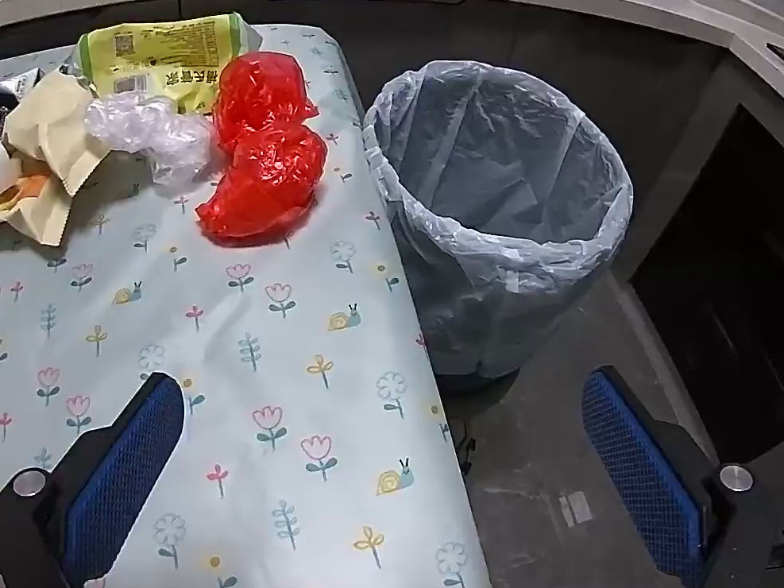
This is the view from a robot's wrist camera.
[request] If only the right half of the picture were kept, would the red plastic bag at 264,191 be cropped out?
[reply] Yes
[request] Bucketing x into two bins where bin 0 is the left half, which does the red plastic bag at 264,191 fall in, column 0 or column 1?
[reply] Column 0
